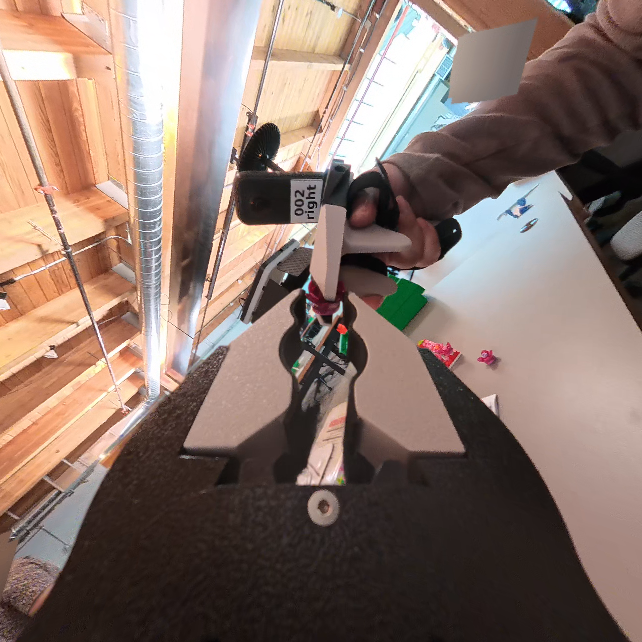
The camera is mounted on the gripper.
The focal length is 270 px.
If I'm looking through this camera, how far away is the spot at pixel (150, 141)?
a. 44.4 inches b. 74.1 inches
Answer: b
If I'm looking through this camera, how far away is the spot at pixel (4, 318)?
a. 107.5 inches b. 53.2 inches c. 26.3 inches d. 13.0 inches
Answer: a
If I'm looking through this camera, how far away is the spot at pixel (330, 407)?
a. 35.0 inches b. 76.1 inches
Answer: a
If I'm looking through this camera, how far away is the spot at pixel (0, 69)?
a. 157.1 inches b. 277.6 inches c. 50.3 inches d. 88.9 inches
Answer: c
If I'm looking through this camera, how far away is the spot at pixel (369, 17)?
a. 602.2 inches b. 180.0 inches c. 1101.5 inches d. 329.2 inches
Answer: b
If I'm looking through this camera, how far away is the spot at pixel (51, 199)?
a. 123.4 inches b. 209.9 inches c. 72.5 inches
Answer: c
